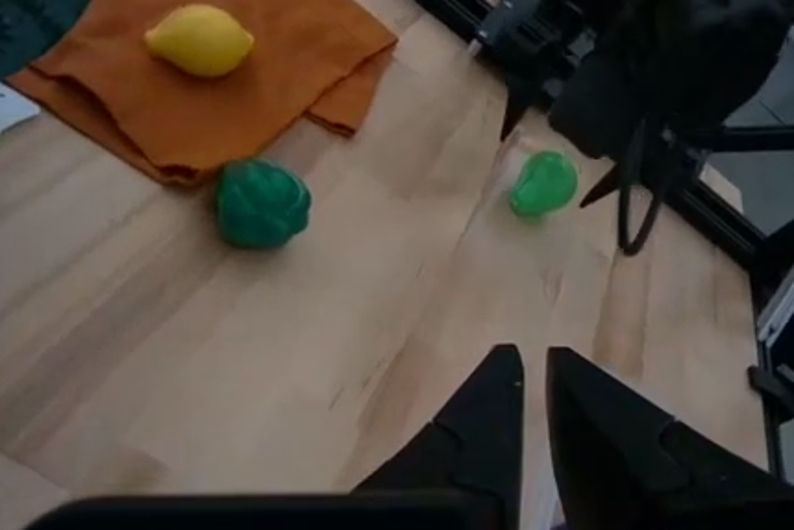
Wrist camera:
Q1. If the robot picked up the yellow lemon located at column 198, row 37 and carried it over to the orange cloth located at column 182, row 123, would it move up or down in the image?
A1. down

Q2. Determine whether the gripper fingers lie to the left or right of the yellow lemon located at column 198, row 37 in image coordinates.
A2. right

Q3. left or right: which way must the orange cloth located at column 182, row 123 be moved to line up with the gripper?
A3. right

Q4. Would the fingertips go beyond being level with the yellow lemon located at column 198, row 37 if the gripper moved 700 mm the way it points?
A4. yes

